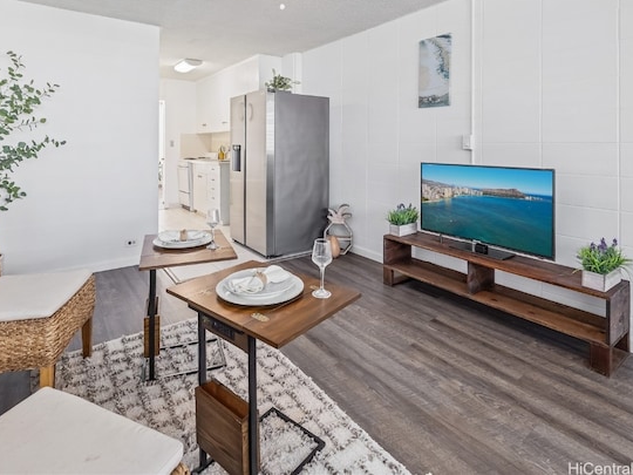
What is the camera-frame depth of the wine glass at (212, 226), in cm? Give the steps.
Edge pixels: (212, 208), (212, 249)
Actual size across the line of sight ≈ 23.2 cm
Size in pixels = 249 − 208 = 41 px
Focal length ≈ 410 px
Distance = focal length × actual size ÷ size in pixels = 410 × 23.2 ÷ 41 = 232.0 cm
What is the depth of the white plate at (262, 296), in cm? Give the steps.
Edge pixels: (215, 289), (304, 284)
Actual size across the line of sight ≈ 31.8 cm
Size in pixels = √((304 − 215)² + (289 − 284)²) = 89 px
Distance = focal length × actual size ÷ size in pixels = 410 × 31.8 ÷ 89 = 146.5 cm
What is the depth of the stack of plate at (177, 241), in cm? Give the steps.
Edge pixels: (153, 239), (212, 239)
Actual size across the line of sight ≈ 31.3 cm
Size in pixels = 212 − 153 = 59 px
Distance = focal length × actual size ÷ size in pixels = 410 × 31.3 ÷ 59 = 217.5 cm
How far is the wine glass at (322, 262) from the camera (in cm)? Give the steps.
Edge pixels: (321, 238), (321, 299)
Actual size across the line of sight ≈ 24.1 cm
Size in pixels = 299 − 238 = 61 px
Distance = focal length × actual size ÷ size in pixels = 410 × 24.1 ÷ 61 = 162.0 cm
